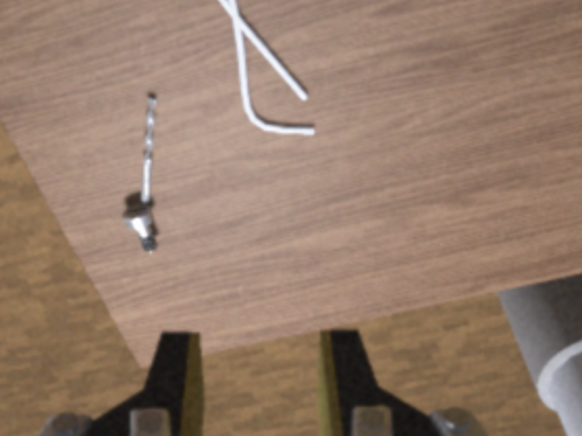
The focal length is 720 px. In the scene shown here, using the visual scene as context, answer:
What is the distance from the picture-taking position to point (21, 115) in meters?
0.431

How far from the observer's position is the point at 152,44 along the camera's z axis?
16.14 inches

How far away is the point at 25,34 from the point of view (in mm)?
403

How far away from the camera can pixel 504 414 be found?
1.621 metres

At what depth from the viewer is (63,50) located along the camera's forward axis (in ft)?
1.344

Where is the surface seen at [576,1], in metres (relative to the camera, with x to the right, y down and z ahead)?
(0.157, -0.120, 0.407)

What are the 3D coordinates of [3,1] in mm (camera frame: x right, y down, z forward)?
(-159, -120, 392)

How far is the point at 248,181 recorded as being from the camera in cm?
46.5

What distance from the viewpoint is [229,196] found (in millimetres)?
471

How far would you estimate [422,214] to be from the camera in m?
0.486

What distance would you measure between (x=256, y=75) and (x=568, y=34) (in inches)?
7.03

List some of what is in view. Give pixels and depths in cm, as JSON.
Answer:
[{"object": "bolt", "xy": [142, 223], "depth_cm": 45.8}]
